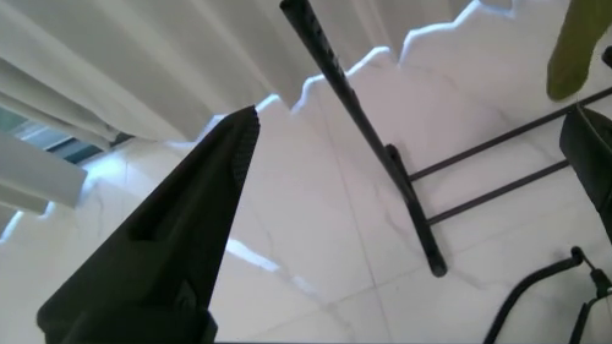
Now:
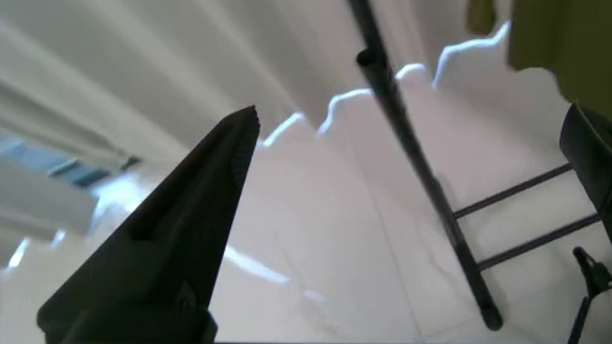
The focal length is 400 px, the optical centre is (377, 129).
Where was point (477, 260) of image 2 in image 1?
[428, 216]
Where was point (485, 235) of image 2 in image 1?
[436, 195]
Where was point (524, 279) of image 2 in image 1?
[469, 232]
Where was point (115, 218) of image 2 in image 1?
[102, 191]
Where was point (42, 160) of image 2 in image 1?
[40, 137]
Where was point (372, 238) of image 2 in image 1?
[337, 201]
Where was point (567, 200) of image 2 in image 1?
[514, 161]
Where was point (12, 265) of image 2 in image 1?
[6, 235]
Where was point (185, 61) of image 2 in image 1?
[166, 40]
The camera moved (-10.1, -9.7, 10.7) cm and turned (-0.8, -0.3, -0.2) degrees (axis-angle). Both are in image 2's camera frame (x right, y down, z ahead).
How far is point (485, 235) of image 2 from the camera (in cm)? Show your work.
In image 1: (436, 195)
Lens distortion: small
Corrected for the turn = (436, 195) rotated by (0.8, 0.3, 0.2) degrees = (438, 190)
Disparity in x = 438 - 485 = -47 px
Pixels from centre = 438 - 377 = 61 px
Depth = (focal length · move right - pixels from centre · move ahead) / disparity = (400 · (-10.1) - 61 · 10.7) / (-47) = (-4040 - 652.7) / (-47) = -4692.7 / (-47) = 99.8 cm
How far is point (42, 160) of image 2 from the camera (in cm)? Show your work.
In image 1: (40, 137)
Lens distortion: too large to triangulate
Depth by eye ≈ 126.7 cm
